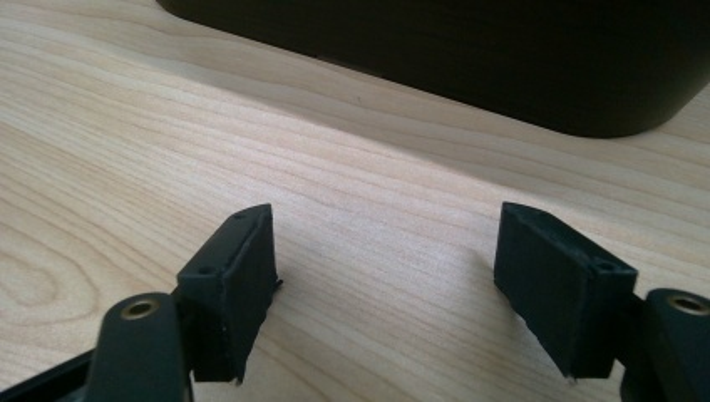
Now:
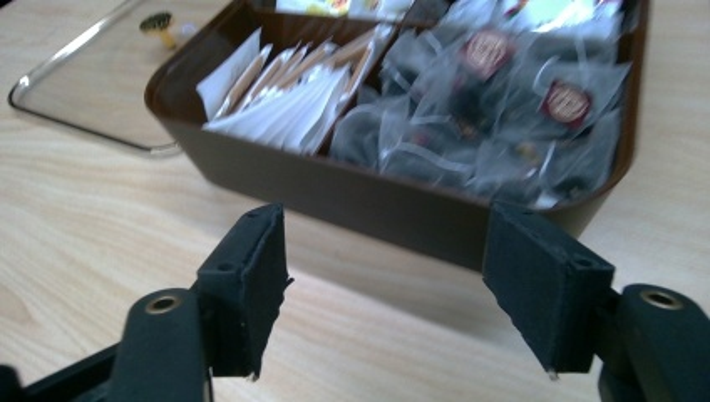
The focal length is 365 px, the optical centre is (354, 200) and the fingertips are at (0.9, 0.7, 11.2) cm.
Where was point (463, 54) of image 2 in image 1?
out of view
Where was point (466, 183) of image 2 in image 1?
out of view
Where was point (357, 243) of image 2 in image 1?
[388, 90]
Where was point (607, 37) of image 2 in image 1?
out of view
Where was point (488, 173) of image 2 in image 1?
out of view
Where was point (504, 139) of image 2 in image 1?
out of view
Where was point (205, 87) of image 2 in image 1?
out of view
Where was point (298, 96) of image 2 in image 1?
out of view
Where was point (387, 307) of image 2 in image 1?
[439, 167]
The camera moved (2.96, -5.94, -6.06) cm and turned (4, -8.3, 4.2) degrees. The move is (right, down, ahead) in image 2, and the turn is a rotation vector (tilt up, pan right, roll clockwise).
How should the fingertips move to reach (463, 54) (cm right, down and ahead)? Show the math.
Same point in image 1: out of view, so can't triangulate
Estimated depth ≈ 16.8 cm
Right of the camera = (x - centre x) * depth / focal length = (463 - 354) * 16.8 / 365 = 5.0 cm
Down from the camera = (y - centre y) * depth / focal length = (54 - 200) * 16.8 / 365 = -6.7 cm
From the fingertips = (right, down, depth) - fingertips = (5.0, -6.7, 16.8) - (0.9, 0.7, 11.2) = (4.1, -7.4, 5.6) cm
If I closed now, would that point be between the fingertips? no
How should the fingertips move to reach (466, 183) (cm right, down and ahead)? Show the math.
Same point in image 1: out of view, so can't triangulate
Estimated depth ≈ 15.7 cm
Right of the camera = (x - centre x) * depth / focal length = (466 - 354) * 15.7 / 365 = 4.8 cm
Down from the camera = (y - centre y) * depth / focal length = (183 - 200) * 15.7 / 365 = -0.7 cm
From the fingertips = (right, down, depth) - fingertips = (4.8, -0.7, 15.7) - (0.9, 0.7, 11.2) = (3.9, -1.4, 4.5) cm
If I closed now, would that point be between the fingertips? no
